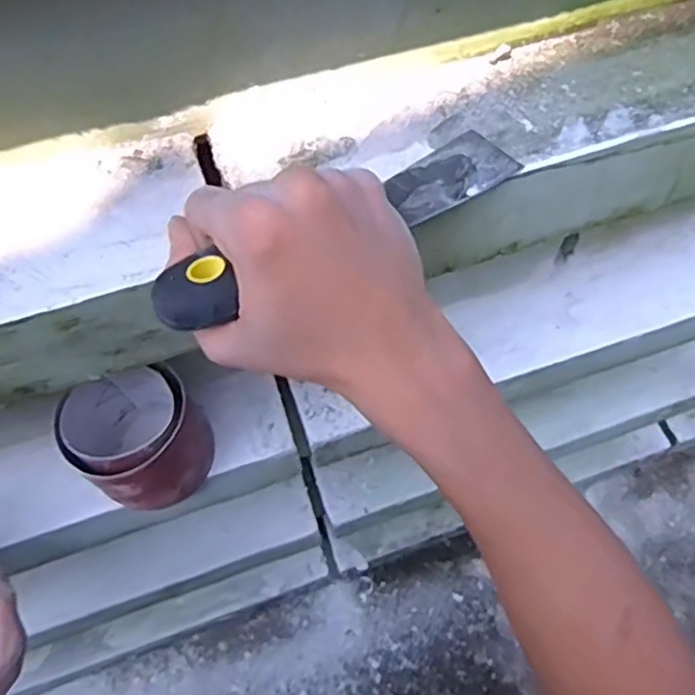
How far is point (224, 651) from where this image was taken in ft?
4.669

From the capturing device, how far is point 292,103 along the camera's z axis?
0.350 m

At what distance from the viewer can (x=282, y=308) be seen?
24.3cm

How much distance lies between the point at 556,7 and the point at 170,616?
0.975 metres

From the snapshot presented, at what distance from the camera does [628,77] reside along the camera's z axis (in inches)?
14.09

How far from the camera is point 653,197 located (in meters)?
0.400

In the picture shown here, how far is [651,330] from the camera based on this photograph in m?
0.610

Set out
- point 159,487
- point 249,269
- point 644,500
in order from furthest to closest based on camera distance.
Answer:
point 644,500 → point 159,487 → point 249,269

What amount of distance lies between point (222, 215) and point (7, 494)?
420 mm

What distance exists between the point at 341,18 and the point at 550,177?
0.137m

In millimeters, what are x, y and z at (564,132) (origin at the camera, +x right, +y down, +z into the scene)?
(116, -115, 341)

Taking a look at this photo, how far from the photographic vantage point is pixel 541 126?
34.4 centimetres

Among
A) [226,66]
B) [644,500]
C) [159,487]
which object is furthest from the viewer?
[644,500]

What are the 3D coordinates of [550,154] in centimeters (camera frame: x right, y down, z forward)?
(10.6, -10.1, 33.5)

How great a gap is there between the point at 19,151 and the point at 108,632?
0.876 metres

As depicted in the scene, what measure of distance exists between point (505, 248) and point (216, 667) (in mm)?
1303

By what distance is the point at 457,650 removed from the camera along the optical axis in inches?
56.92

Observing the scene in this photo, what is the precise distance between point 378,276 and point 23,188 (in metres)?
0.208

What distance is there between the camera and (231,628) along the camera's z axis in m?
1.442

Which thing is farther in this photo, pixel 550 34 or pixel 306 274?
pixel 550 34

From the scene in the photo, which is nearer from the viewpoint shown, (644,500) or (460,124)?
(460,124)

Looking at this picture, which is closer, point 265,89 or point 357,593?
point 265,89

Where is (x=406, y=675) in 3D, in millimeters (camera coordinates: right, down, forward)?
(127, 696, 1430)
